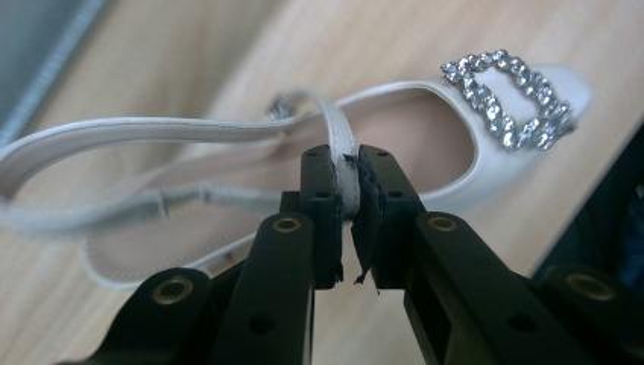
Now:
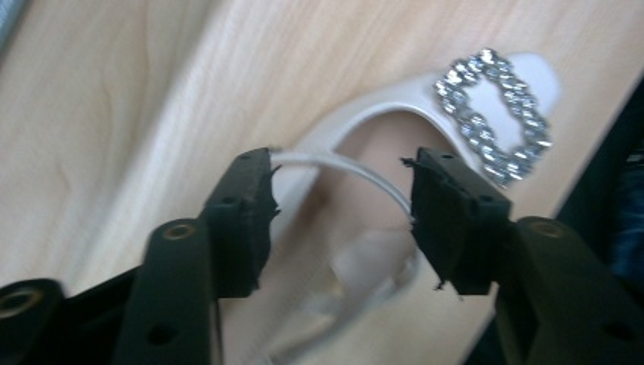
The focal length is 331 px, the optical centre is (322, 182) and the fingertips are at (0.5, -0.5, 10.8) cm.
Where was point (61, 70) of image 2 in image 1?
[128, 66]
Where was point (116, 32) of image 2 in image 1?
[180, 37]
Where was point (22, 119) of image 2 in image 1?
[88, 105]
